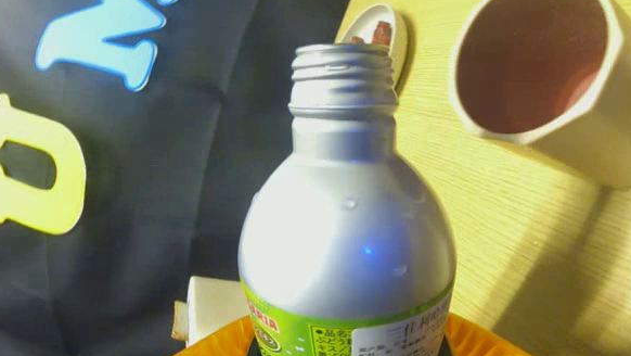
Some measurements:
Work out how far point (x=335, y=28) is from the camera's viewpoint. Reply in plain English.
0.716 metres or so.

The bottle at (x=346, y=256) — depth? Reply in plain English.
I'd estimate 0.078 metres.

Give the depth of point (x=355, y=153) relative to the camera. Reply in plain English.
0.085 metres, roughly.

